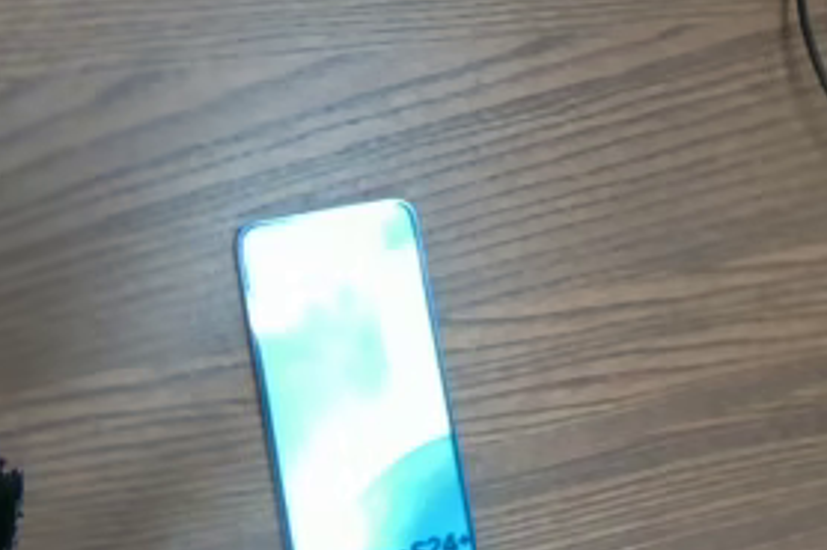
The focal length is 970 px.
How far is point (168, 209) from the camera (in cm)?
39.6
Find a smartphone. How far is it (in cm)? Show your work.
Pixel: (340, 319)
Opposite edges: (267, 423), (443, 392)
Apparent size = √((443 - 267)² + (423 - 392)²) = 179 px
Actual size ≈ 7.3 cm
Distance from the camera = focal length × actual size / apparent size = 970 × 7.3 / 179 = 39.6 cm
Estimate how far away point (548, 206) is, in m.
0.450
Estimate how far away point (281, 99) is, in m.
0.419
